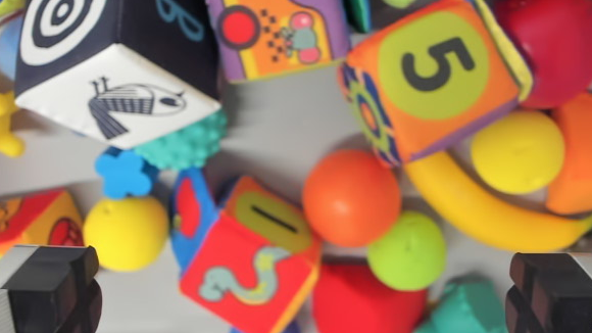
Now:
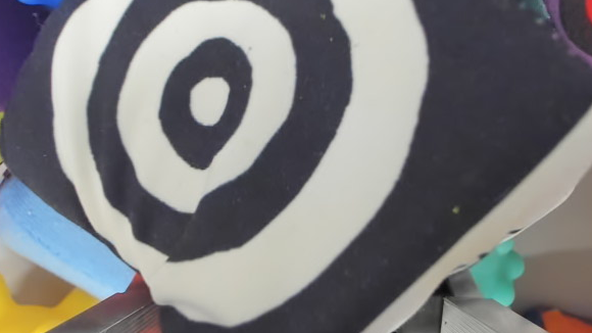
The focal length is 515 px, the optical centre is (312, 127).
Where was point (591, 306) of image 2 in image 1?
[270, 183]
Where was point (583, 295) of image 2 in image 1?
[267, 176]
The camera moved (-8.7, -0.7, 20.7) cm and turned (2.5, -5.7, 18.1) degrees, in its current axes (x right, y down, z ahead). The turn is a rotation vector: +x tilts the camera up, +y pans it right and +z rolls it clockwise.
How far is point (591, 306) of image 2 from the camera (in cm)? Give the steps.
Same point in image 1: (270, 183)
Lens distortion: small
With the camera's turn undone = (270, 183) rotated by (-2.5, 5.7, -18.1) degrees = (343, 208)
Parallax in x = 343 - 591 = -248 px
Pixels from centre = 343 - 312 = 31 px
Depth = (focal length * move right - pixels from centre * move ahead) / parallax = (515 * (-8.7) - 31 * 20.7) / (-248) = (-4480.5 - 641.7) / (-248) = -5122.2 / (-248) = 20.7 cm
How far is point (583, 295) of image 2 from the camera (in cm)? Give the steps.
Same point in image 1: (267, 176)
Lens distortion: small
With the camera's turn undone = (267, 176) rotated by (-2.5, 5.7, -18.1) degrees = (338, 202)
Parallax in x = 338 - 583 = -245 px
Pixels from centre = 338 - 312 = 26 px
Depth = (focal length * move right - pixels from centre * move ahead) / parallax = (515 * (-8.7) - 26 * 20.7) / (-245) = (-4480.5 - 538.2) / (-245) = -5018.7 / (-245) = 20.5 cm
